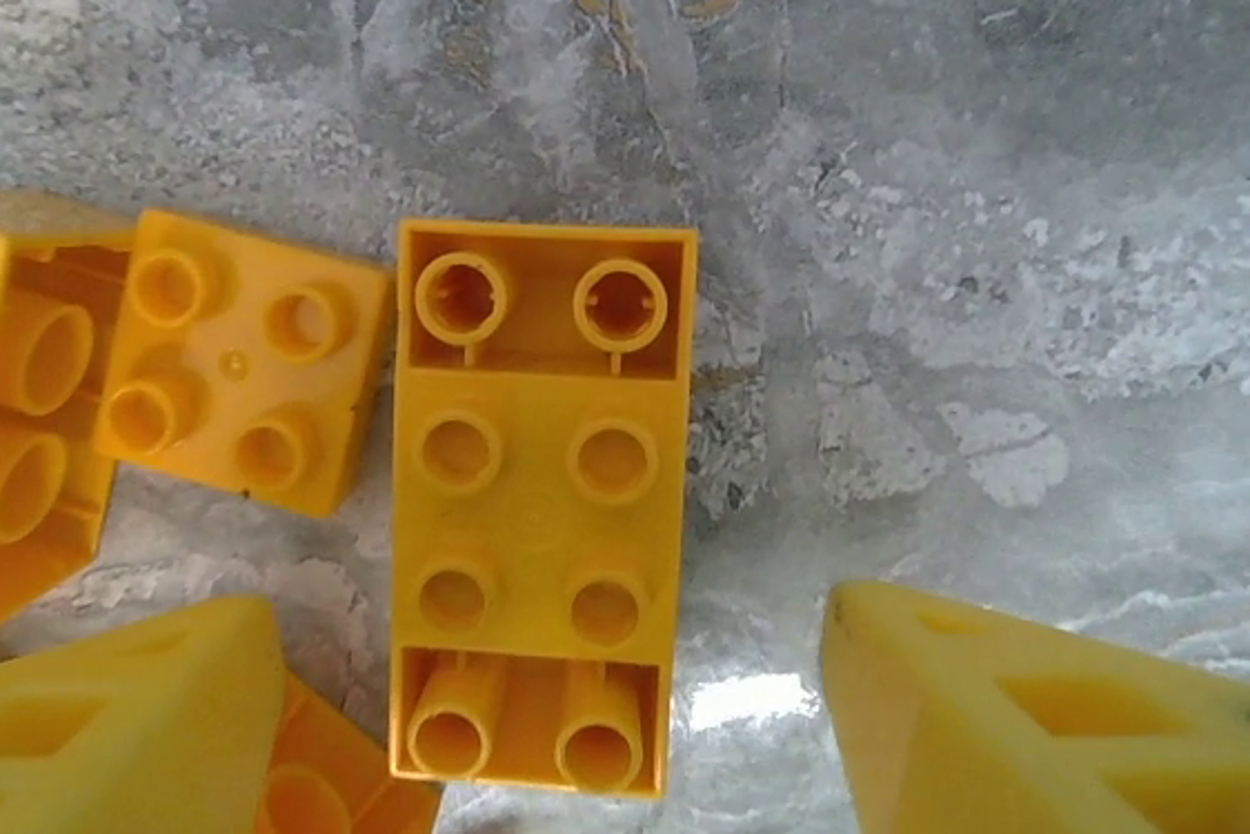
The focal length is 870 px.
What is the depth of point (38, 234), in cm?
9.0
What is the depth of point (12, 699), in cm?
7.0
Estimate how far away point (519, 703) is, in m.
0.101
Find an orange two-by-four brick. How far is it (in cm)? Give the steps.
Position in the image: (539, 523)
Edge pixels: (529, 782), (548, 227)
Size in pixels = √((548 - 529)² + (782 - 227)²) = 555 px
Real size ≈ 6.2 cm
Distance from the camera = focal length · real size / size in pixels = 870 · 6.2 / 555 = 9.7 cm
